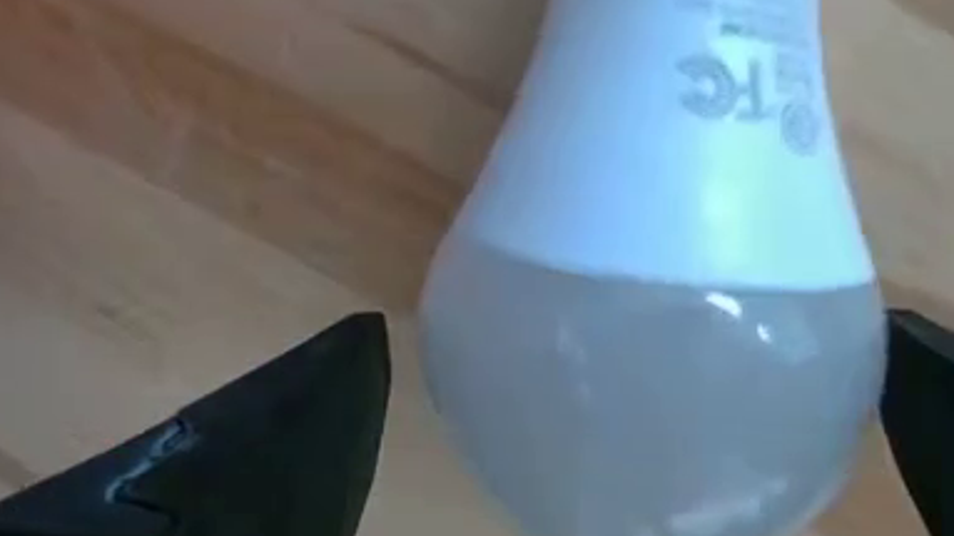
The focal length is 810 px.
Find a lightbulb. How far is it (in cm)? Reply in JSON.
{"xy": [673, 230], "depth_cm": 8.6}
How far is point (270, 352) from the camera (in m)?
0.152
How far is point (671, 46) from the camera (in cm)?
8.9
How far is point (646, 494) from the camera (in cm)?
8.8
